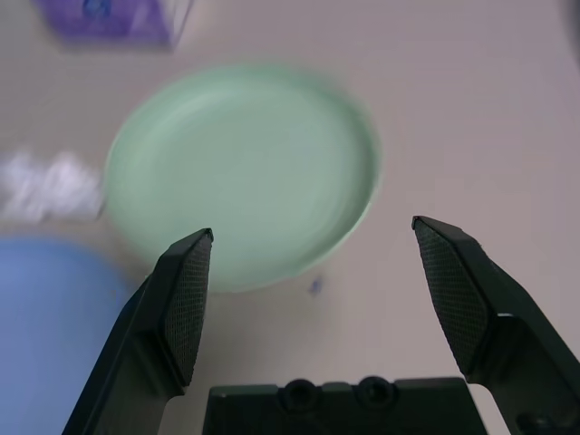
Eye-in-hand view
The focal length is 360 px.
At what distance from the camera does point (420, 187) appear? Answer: Roughly 26 centimeters
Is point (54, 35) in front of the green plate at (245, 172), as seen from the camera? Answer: No
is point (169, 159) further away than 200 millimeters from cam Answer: Yes
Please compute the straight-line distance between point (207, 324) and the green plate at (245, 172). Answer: Roughly 11 centimeters
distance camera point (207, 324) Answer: Roughly 22 centimeters
